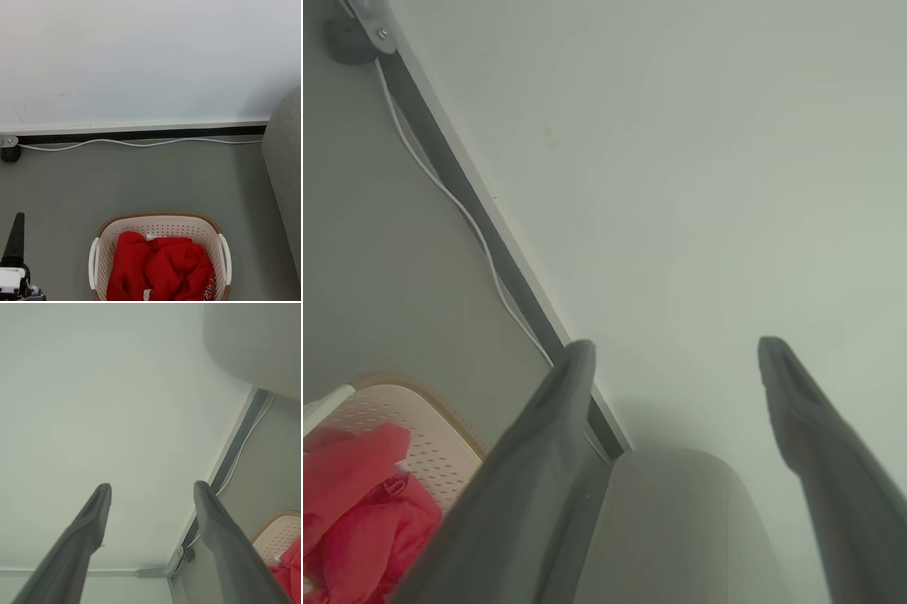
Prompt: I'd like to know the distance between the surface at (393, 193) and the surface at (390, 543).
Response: Estimated: 468 mm.

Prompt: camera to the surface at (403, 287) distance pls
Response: Roughly 637 mm.

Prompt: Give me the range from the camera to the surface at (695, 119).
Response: About 574 mm.

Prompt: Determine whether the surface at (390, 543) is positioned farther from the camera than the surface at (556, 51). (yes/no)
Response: no

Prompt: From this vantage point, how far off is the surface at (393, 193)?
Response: Around 662 mm.

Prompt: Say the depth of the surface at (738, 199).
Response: 608 mm from the camera.

